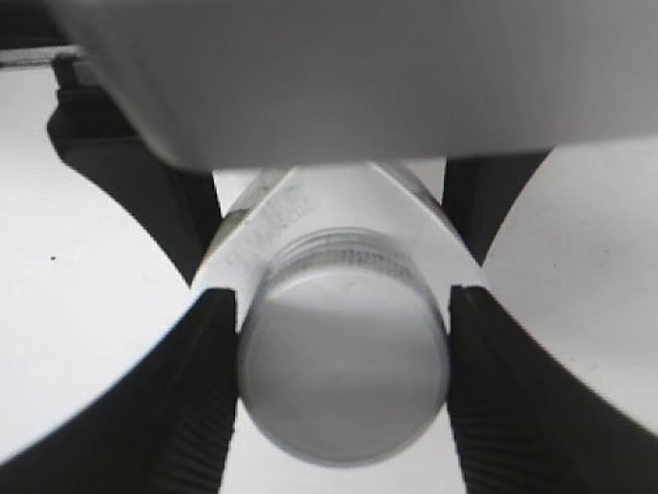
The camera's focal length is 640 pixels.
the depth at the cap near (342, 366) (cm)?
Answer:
11.4 cm.
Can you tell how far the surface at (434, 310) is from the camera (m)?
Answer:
0.113 m.
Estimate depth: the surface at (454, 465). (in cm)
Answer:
26.2 cm.
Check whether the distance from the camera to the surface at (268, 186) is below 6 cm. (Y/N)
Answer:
N.
